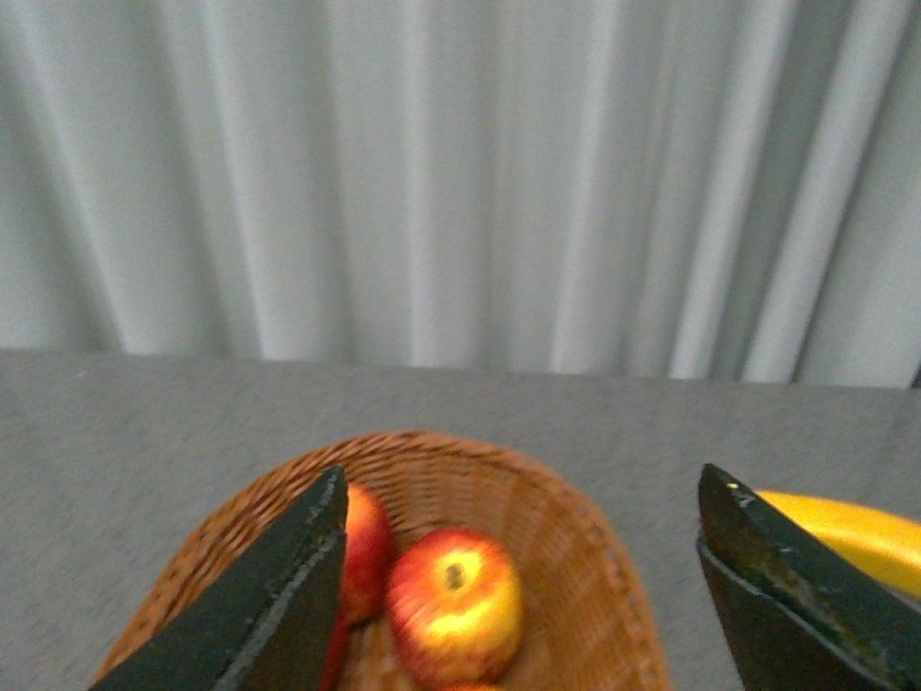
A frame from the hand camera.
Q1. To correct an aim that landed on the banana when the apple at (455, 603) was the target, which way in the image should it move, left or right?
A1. left

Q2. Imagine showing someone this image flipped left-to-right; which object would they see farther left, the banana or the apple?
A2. the banana

